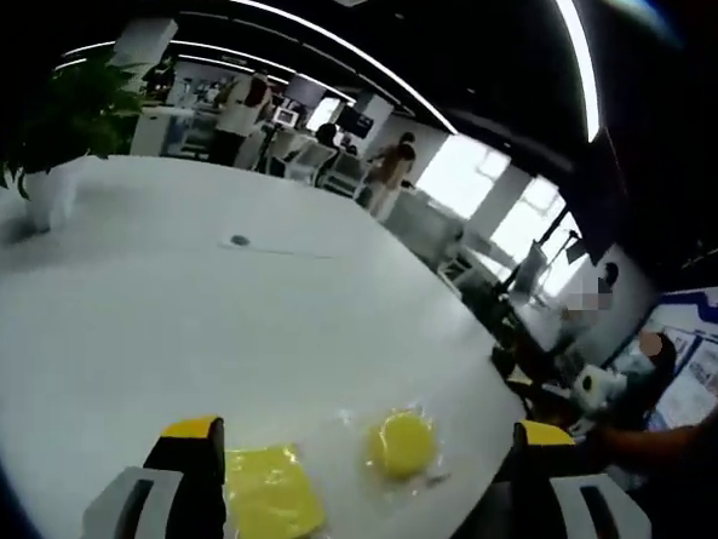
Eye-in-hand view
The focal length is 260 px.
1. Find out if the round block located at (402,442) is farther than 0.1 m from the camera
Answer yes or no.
yes
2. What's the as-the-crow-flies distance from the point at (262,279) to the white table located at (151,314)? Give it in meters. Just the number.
0.2
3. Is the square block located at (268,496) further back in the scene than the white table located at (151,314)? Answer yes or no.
no
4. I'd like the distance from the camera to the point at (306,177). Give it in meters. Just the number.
2.6
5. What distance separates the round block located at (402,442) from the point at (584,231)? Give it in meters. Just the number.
0.9
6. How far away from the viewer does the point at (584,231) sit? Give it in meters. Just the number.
0.6
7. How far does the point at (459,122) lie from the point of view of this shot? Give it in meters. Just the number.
4.2
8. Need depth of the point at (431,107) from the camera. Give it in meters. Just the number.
3.8
